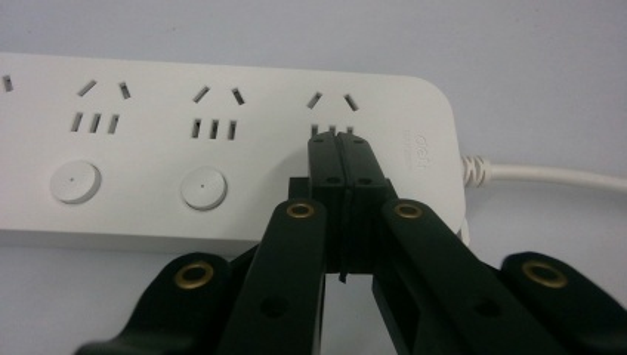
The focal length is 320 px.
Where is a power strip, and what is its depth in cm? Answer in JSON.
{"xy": [153, 150], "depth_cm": 11.0}
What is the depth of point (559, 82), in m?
0.167
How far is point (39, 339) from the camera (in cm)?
11.4
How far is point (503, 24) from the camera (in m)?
0.180
